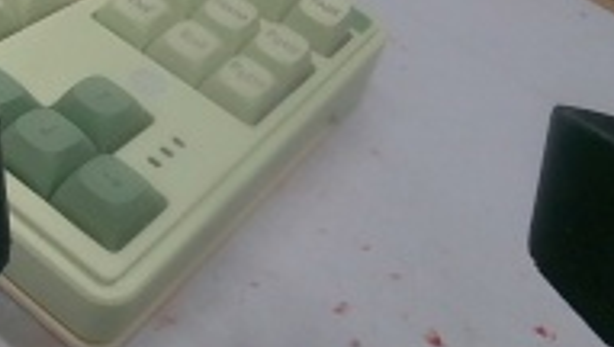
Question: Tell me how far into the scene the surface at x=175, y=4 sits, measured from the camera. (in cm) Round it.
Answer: It's 20 cm away.

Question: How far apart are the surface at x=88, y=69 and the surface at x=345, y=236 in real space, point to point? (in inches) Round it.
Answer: About 4 in, straight-line.

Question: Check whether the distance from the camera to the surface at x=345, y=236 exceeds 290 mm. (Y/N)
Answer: N

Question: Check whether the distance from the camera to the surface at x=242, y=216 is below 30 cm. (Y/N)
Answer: Y

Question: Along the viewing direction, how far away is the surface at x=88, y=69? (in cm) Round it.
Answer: It's about 18 cm away.

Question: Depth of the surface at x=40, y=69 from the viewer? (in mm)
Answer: Estimated at 171 mm.

